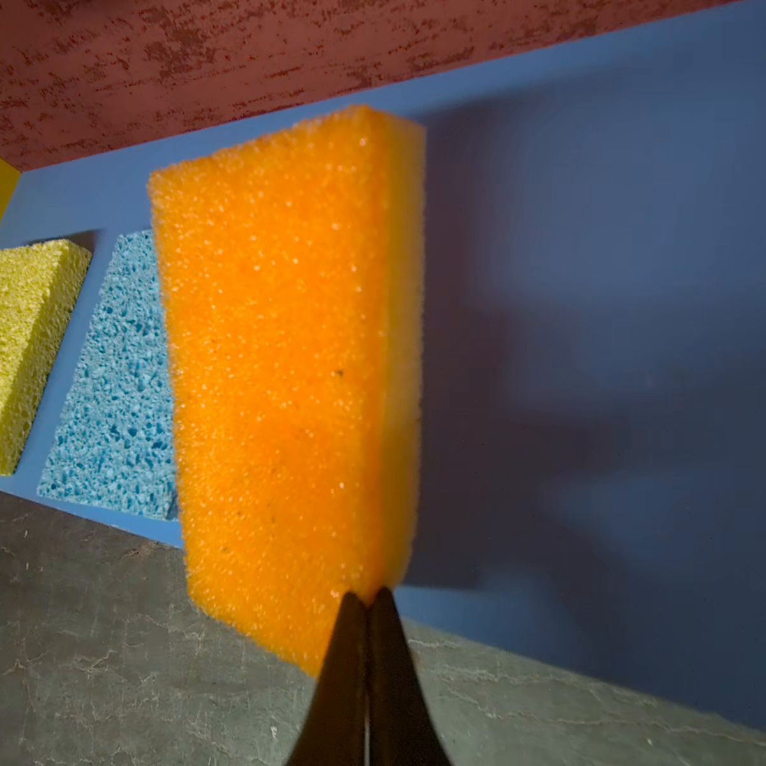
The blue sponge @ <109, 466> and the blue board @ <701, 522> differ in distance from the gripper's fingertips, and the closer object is the blue board.
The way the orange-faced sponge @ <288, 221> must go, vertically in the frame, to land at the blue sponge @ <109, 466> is down.
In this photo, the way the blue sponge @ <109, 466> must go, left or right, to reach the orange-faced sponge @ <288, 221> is right.
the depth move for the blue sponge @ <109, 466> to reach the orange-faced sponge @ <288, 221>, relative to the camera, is closer
